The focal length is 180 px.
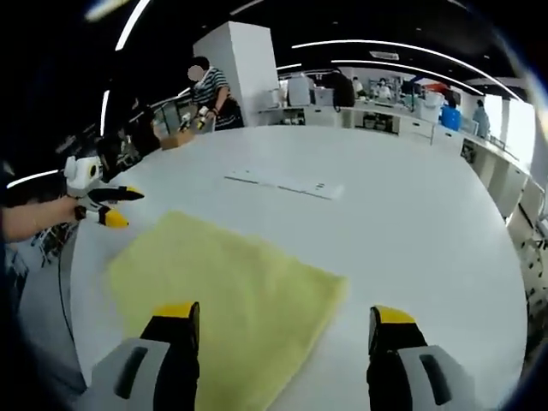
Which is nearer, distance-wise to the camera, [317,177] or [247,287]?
[247,287]

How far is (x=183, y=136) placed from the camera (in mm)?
1098

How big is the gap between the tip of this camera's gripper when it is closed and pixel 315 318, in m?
0.048

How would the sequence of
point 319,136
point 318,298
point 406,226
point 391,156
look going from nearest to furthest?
point 318,298 < point 406,226 < point 391,156 < point 319,136

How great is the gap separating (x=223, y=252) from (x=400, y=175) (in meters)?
0.411

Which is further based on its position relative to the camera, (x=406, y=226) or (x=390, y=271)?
(x=406, y=226)

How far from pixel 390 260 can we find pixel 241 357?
0.661 feet

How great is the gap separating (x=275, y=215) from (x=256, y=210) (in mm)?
41

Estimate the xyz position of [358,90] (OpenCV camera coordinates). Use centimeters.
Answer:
(213.7, -362.2, 374.6)

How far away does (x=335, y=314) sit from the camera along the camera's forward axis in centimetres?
16.0

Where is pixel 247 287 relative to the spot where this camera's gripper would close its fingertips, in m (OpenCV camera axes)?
(-0.048, 0.016, 0.056)

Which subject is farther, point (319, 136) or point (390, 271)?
point (319, 136)

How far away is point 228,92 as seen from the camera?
123.4 centimetres

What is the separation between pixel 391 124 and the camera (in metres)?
3.201

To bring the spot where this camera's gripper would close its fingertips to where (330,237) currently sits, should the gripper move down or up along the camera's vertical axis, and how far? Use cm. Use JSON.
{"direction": "up", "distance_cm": 3.2}

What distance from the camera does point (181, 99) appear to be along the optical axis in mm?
3789

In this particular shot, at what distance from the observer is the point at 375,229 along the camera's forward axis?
241mm

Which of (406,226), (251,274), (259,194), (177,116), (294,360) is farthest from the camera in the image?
(177,116)

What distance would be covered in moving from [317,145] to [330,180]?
250 mm

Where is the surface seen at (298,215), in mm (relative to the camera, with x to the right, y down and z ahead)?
(28, -8, 294)

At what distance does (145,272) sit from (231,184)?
278mm

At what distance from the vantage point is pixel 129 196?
0.269 metres

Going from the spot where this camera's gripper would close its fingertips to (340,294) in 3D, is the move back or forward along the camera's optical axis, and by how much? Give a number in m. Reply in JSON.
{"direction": "forward", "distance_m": 0.047}

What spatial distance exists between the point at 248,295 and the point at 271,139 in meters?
0.669

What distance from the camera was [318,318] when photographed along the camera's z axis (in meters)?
0.151

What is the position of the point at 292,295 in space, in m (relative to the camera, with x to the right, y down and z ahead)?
(0.011, 0.076, 0.171)

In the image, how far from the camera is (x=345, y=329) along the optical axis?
145 millimetres
